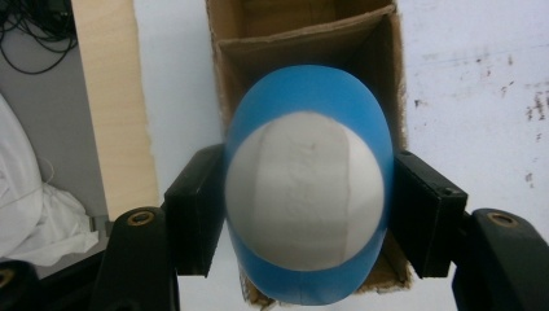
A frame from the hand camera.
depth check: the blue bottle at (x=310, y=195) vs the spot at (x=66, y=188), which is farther Between the spot at (x=66, y=188) and the blue bottle at (x=310, y=195), the one that lies farther from the camera is the spot at (x=66, y=188).
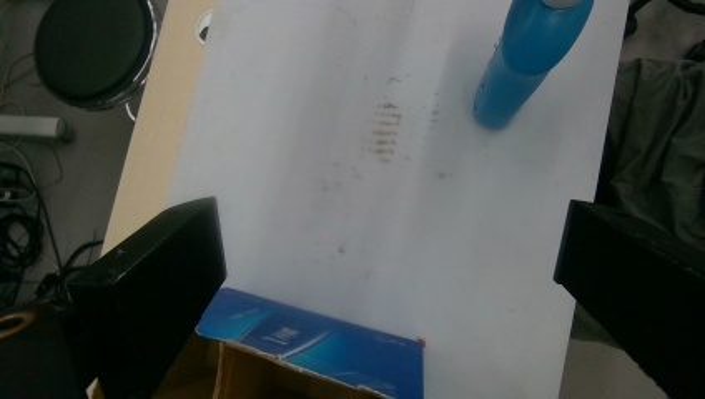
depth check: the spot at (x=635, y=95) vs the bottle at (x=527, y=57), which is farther Between the bottle at (x=527, y=57) and the spot at (x=635, y=95), the one that lies farther from the camera is the spot at (x=635, y=95).
